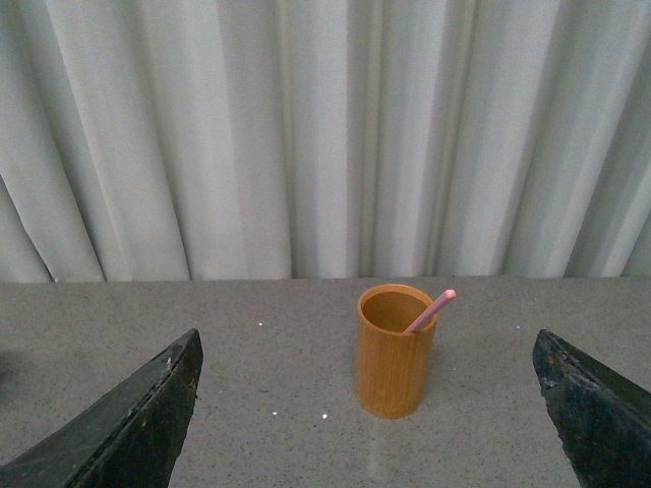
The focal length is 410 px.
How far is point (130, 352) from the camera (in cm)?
53.5
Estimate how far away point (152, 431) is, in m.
0.078
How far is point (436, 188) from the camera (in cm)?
63.9
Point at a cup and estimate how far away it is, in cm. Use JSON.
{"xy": [392, 356], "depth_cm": 39.7}
